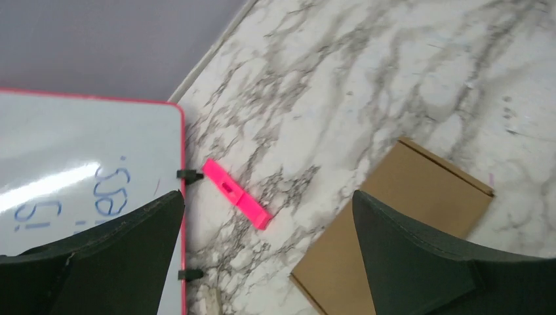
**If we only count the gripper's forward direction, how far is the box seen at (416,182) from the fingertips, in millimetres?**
67

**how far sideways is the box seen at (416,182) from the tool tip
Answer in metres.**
right 0.130

